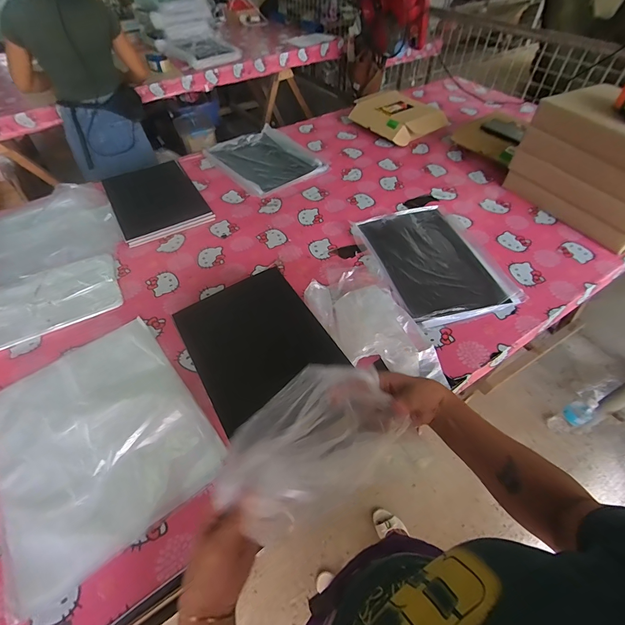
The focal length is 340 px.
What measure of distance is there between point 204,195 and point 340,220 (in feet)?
1.555

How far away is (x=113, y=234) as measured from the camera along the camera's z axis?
0.994 meters

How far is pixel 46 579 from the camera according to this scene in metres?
0.495

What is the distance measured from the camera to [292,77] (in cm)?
236.2

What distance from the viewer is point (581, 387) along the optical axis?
5.641 feet

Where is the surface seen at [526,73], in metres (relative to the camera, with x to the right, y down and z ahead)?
(0.994, -1.108, 1.578)

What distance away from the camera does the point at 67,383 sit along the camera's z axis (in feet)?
2.267

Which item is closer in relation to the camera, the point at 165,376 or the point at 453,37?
the point at 165,376

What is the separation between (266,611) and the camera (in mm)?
1174

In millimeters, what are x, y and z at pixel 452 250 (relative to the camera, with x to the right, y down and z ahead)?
(380, -170, 927)

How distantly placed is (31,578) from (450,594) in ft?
1.933

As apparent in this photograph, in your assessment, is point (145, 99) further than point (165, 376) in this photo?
Yes

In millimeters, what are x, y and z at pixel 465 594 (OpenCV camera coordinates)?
(116, 214, 258)

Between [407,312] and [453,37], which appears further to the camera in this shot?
[453,37]

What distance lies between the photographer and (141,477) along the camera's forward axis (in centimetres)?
57.8

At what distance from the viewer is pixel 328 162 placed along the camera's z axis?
1.230 meters

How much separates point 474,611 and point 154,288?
33.67 inches

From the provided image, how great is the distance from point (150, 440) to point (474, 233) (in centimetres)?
95.0

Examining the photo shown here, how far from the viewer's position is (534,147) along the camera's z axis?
104.4 cm

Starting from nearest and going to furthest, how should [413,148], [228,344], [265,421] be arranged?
[265,421] < [228,344] < [413,148]

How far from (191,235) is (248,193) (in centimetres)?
25.6

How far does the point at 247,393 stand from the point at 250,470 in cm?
27.6

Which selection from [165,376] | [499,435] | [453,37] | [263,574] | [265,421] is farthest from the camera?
[453,37]
